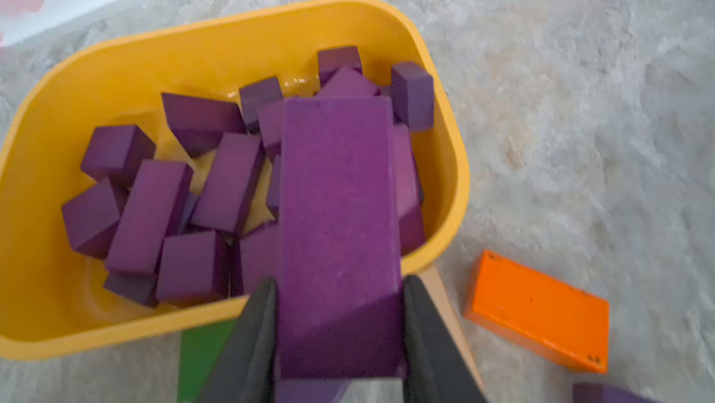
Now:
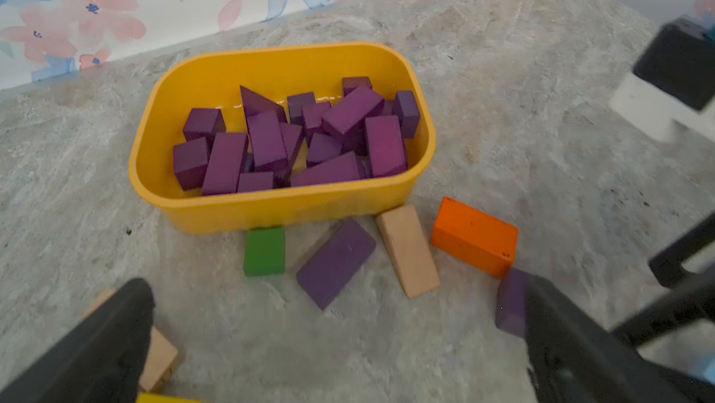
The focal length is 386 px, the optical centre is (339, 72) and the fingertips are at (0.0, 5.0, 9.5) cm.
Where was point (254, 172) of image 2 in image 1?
[188, 234]
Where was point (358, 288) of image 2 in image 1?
out of view
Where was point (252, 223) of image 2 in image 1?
[189, 327]
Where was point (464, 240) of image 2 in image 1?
[522, 332]
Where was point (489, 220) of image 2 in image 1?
[560, 293]
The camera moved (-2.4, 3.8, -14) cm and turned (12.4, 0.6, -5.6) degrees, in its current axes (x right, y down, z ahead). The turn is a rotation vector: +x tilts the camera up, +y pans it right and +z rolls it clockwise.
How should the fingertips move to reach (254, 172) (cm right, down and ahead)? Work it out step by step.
In image 1: (188, 234)
Lens distortion: small
Corrected for the turn = (188, 234) rotated by (-12.4, -0.6, 5.6) degrees = (143, 326)
Shift in y = 326 - 172 = 154 px
Pixels from centre = 326 - 72 = 254 px
Depth = (focal length · move down - pixels from centre · move ahead) / shift = (386 · 3.8 - 254 · (-14)) / 154 = (1466.8 - (-3556)) / 154 = 5022.8 / 154 = 32.6 cm
Right of the camera ≈ -7.2 cm
Down from the camera ≈ 8.0 cm
From the fingertips = (right, down, depth) - fingertips = (-7.2, 8.0, 32.6) - (0.0, 5.0, 9.5) = (-7.2, 3.0, 23.1) cm
Would closing now pinch that exact spot? no
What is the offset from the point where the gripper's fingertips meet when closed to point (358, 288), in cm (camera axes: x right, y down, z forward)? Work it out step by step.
In image 1: out of view, so can't triangulate
Depth by eye ≈ 29.3 cm
Right of the camera ≈ 1.4 cm
Down from the camera ≈ 15.3 cm
From the fingertips = (right, down, depth) - fingertips = (1.4, 15.3, 29.3) - (0.0, 5.0, 9.5) = (1.4, 10.3, 19.8) cm
Would closing now pinch that exact spot? no
